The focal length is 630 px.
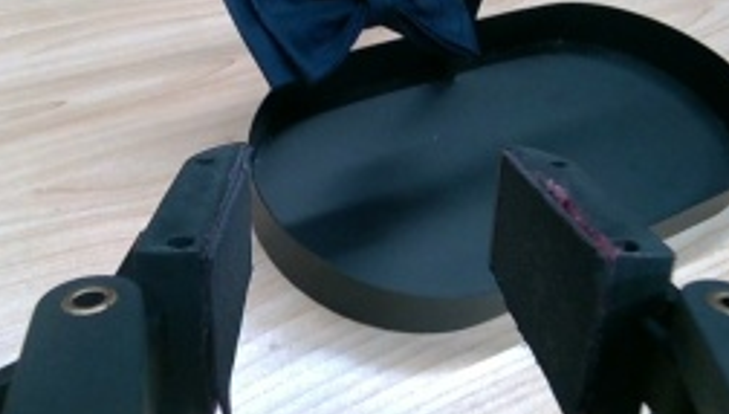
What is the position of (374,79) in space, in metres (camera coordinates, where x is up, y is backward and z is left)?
(0.072, -0.354, -0.005)

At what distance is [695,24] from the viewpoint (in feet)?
1.53

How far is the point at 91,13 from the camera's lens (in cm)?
36.8

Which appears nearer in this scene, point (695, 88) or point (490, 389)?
point (490, 389)

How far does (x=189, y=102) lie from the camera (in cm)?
33.3

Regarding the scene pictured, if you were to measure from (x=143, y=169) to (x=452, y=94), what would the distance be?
0.589 ft

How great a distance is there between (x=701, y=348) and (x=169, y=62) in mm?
336

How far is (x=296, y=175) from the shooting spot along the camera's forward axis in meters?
0.31

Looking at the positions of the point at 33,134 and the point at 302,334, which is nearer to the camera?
the point at 302,334

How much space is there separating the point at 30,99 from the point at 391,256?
20.6cm

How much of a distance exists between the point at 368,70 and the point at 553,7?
13.4 cm

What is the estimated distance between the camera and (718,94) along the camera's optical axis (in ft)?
1.28

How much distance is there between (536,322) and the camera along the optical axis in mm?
92

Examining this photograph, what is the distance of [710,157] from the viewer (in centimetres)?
36.9

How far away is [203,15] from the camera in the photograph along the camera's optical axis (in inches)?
15.15

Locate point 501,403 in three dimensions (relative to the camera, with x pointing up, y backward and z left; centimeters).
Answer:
(-7.7, -25.8, -5.3)

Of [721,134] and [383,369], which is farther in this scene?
[721,134]

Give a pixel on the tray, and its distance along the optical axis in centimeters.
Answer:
[713,204], 31.7 centimeters

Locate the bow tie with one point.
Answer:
(345, 18)
